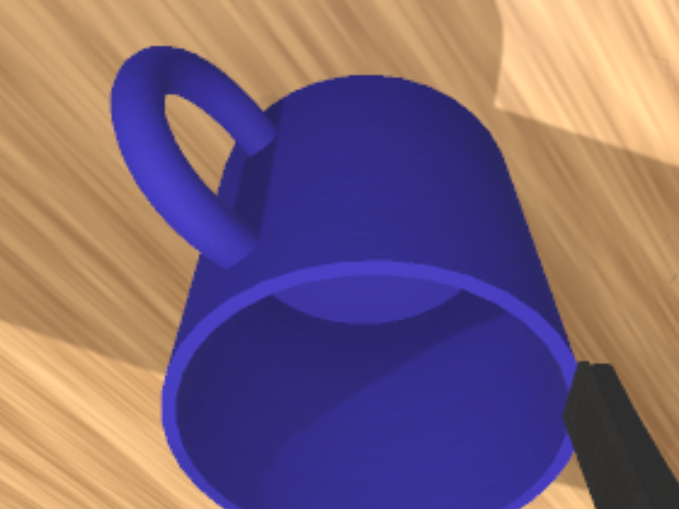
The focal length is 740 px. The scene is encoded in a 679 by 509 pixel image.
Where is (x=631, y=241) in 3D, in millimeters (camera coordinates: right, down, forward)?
(85, -4, 218)

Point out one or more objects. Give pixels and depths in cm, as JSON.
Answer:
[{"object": "mug", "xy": [350, 359], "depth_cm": 21.9}]

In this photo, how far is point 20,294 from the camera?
232 millimetres

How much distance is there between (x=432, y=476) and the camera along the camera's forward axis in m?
0.181

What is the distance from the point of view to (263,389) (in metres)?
0.195

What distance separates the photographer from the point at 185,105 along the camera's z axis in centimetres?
19.4

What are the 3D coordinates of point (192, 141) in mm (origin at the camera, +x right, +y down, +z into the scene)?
(-40, -31, 200)

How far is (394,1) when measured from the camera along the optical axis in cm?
17.8

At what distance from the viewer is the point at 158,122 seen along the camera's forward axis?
0.428 ft

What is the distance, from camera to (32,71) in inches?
7.43

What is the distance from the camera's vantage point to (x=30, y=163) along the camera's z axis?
20.5 centimetres
